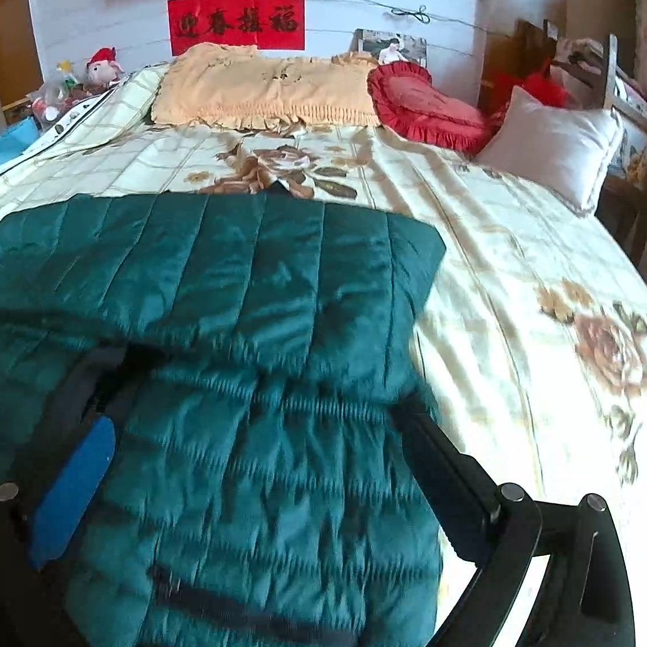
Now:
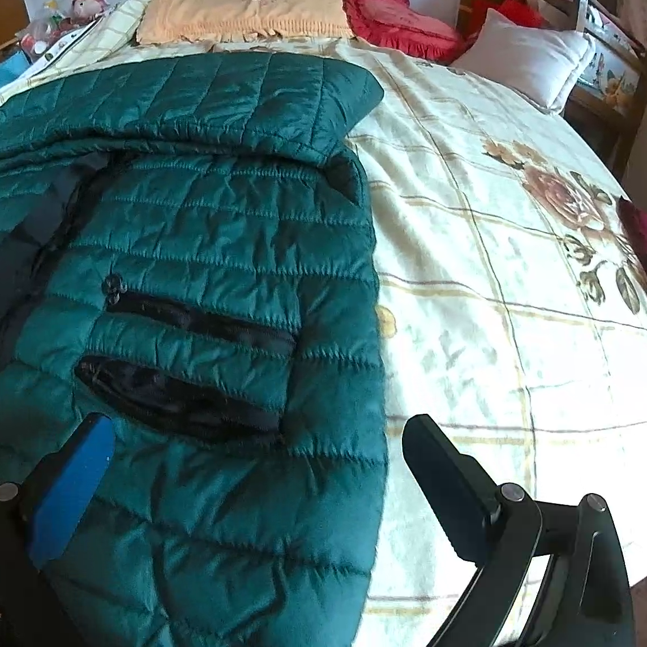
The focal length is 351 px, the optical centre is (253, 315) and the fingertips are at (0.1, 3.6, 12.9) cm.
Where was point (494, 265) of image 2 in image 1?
[546, 481]
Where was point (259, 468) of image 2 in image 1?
out of view
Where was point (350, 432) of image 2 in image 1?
out of view
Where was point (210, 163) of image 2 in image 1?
[256, 383]
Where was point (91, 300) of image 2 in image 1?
[137, 587]
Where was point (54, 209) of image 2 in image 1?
[67, 429]
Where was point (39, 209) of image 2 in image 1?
[48, 430]
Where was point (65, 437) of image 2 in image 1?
out of view
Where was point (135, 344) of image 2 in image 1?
[197, 643]
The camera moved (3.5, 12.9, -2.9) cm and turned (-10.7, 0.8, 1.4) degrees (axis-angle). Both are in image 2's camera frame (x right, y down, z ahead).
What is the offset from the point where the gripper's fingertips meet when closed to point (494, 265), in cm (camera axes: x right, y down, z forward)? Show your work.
Match in image 1: (546, 481)
Lens distortion: too large to triangulate
Depth ≈ 22.4 cm
Right of the camera ≈ 18.8 cm
Down from the camera ≈ -3.9 cm
From the fingertips = (right, down, depth) - fingertips = (18.8, -3.9, 22.4) - (0.1, 3.6, 12.9) = (18.7, -7.5, 9.5) cm
Would closing now pinch that exact spot? no
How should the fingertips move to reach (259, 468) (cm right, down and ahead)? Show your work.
Match in image 1: out of view, so can't triangulate
Depth ≈ 13.4 cm
Right of the camera ≈ 0.3 cm
Down from the camera ≈ 6.3 cm
From the fingertips = (right, down, depth) - fingertips = (0.3, 6.3, 13.4) - (0.1, 3.6, 12.9) = (0.2, 2.7, 0.5) cm
Would closing now pinch that exact spot? no
